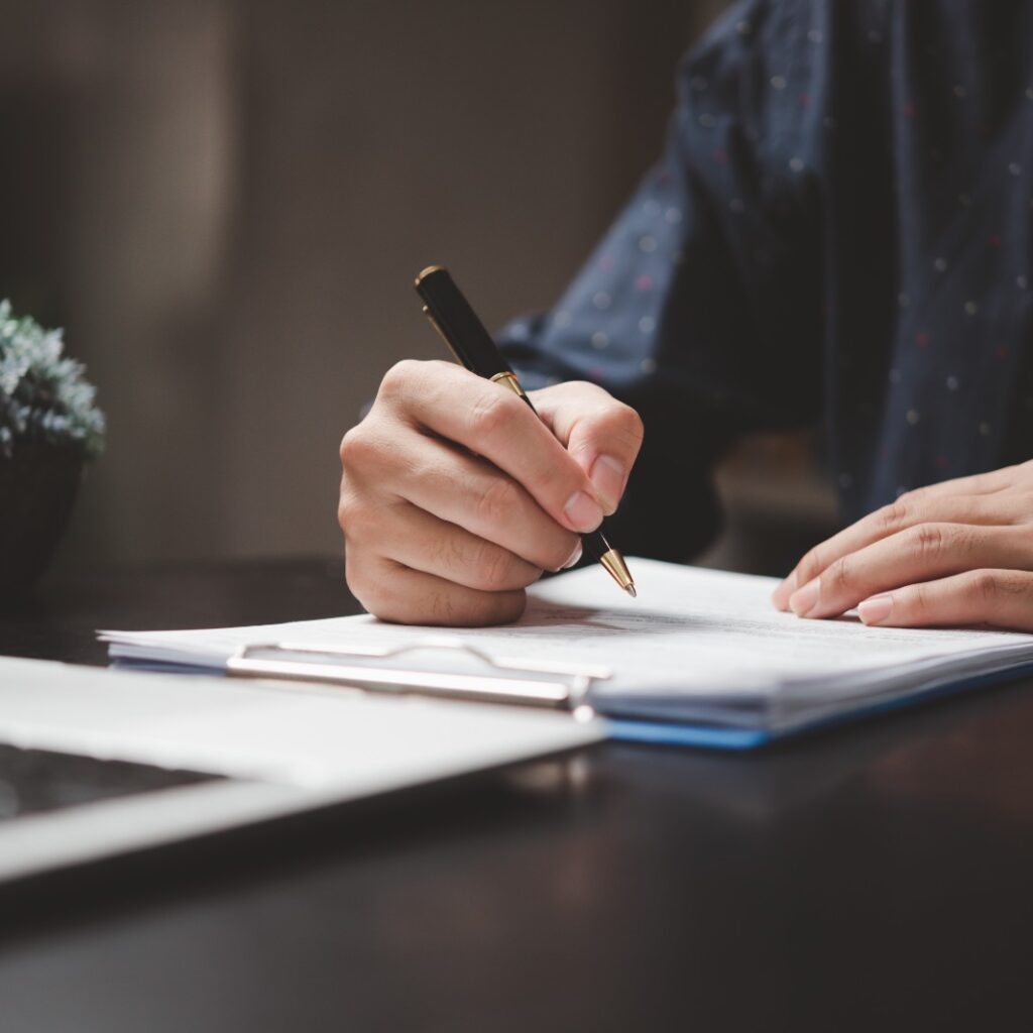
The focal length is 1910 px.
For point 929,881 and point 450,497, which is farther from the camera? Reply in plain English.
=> Point 450,497 is farther.
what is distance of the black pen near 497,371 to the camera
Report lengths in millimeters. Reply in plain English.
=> That's 613 millimeters.
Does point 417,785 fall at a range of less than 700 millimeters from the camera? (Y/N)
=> Y
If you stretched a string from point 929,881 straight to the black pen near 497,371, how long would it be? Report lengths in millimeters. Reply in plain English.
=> My estimate is 272 millimeters.
